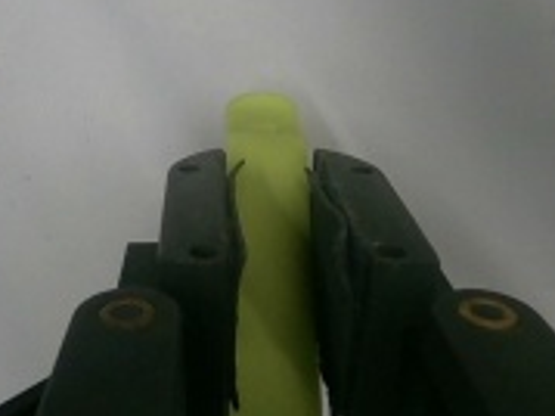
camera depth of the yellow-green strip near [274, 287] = 4 in
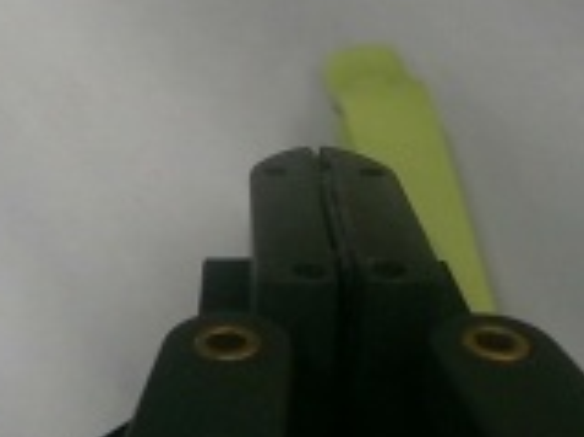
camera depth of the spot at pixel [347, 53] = 5 in
